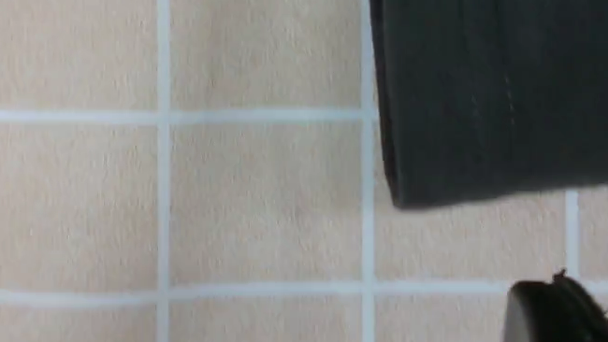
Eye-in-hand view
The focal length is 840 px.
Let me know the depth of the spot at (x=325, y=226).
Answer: The camera is 7.5 inches from the spot at (x=325, y=226).
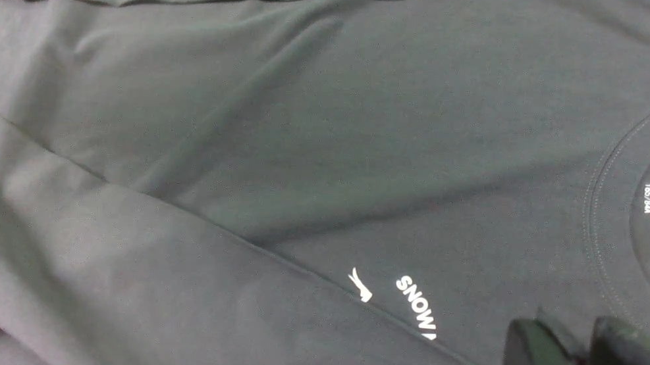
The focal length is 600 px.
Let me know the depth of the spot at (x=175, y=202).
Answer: The camera is 11.7 inches from the spot at (x=175, y=202).
